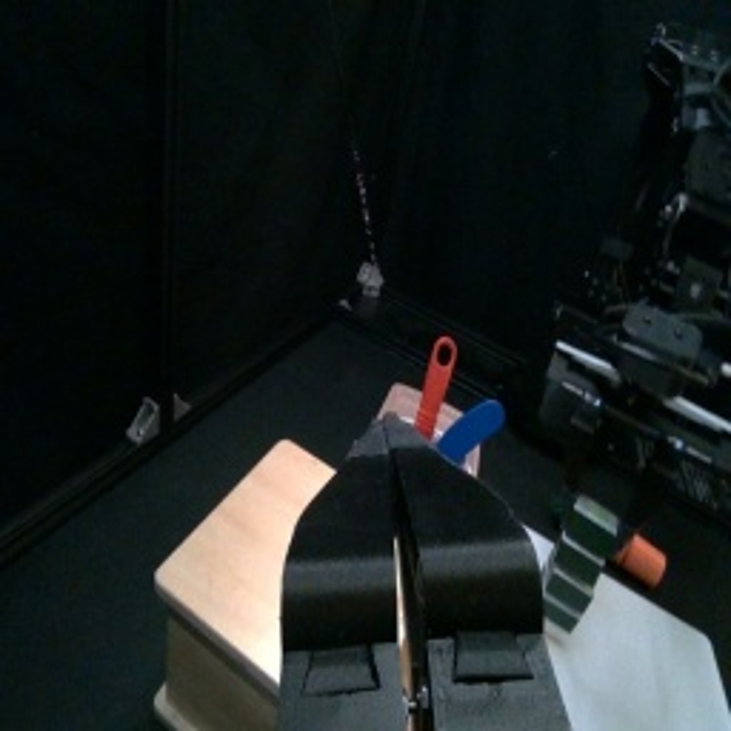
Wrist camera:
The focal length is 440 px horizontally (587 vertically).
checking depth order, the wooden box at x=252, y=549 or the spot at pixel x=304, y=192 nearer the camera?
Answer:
the wooden box at x=252, y=549
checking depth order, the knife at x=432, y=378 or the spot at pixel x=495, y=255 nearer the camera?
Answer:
the knife at x=432, y=378
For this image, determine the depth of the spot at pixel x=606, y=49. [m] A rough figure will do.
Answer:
0.74 m
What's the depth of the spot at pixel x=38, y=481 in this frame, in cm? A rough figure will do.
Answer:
38 cm
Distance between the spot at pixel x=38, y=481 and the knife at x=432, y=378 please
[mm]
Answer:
348 mm
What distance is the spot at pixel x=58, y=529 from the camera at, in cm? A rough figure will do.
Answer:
38 cm
